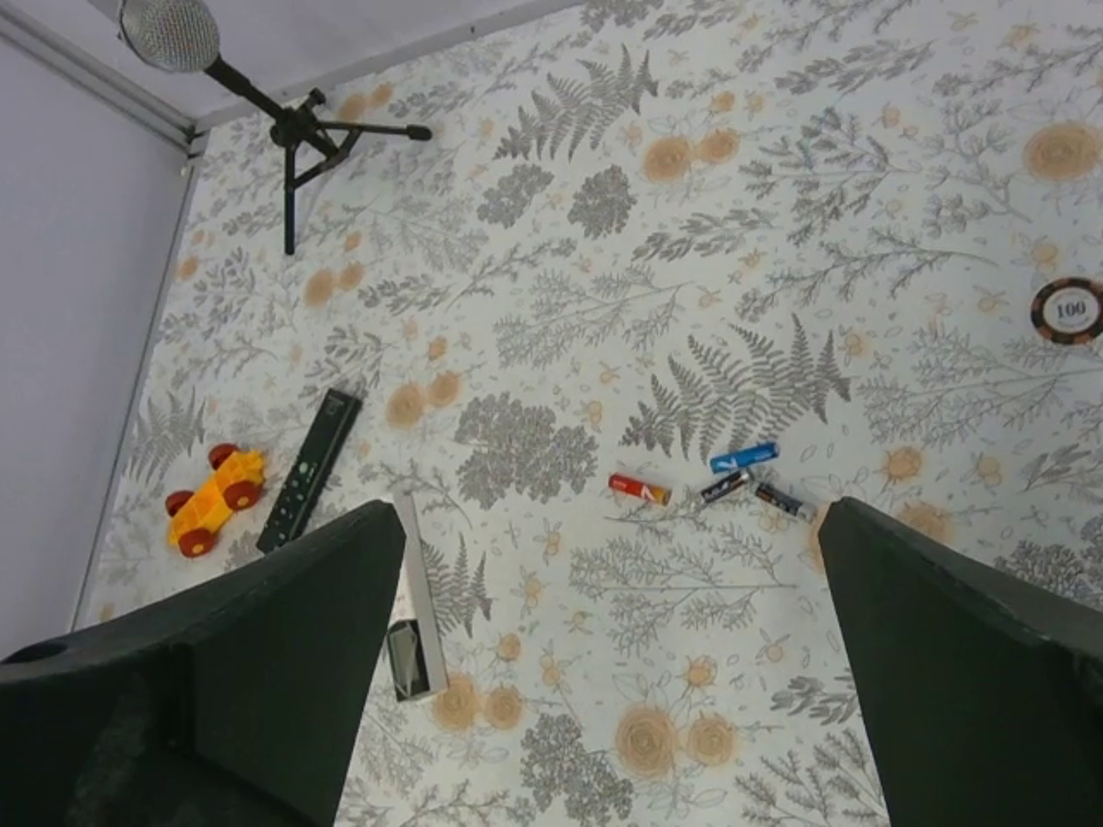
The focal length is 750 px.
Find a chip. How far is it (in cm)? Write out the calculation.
Location: (1072, 310)
Edge pixels: (1071, 278), (1071, 343)
Size in the image = 343 - 278 = 65 px
Physical size: about 3.8 cm
Depth = focal length * physical size / size in the image = 750 * 3.8 / 65 = 43.8 cm
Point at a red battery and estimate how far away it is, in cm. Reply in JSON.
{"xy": [638, 488], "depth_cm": 49.7}
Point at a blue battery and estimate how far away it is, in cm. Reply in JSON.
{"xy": [741, 455], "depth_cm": 46.8}
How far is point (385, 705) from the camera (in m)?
0.545
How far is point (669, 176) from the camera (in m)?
0.562
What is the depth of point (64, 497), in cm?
81.4
